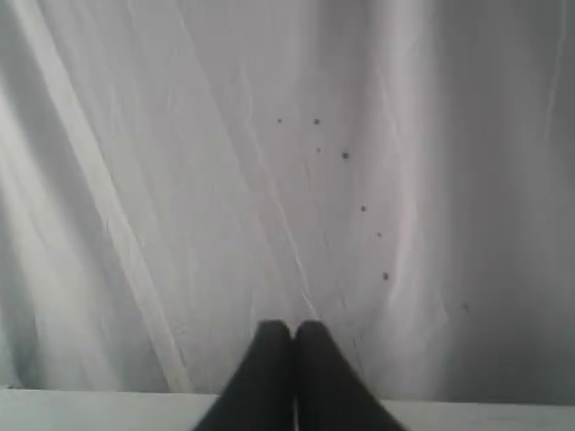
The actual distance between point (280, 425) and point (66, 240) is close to 89 cm.
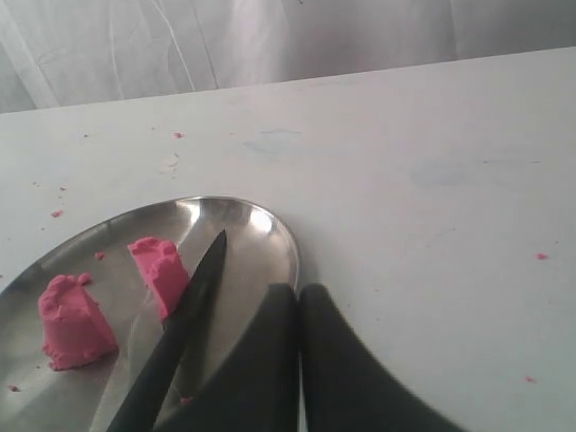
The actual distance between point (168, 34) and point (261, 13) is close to 16 cm.
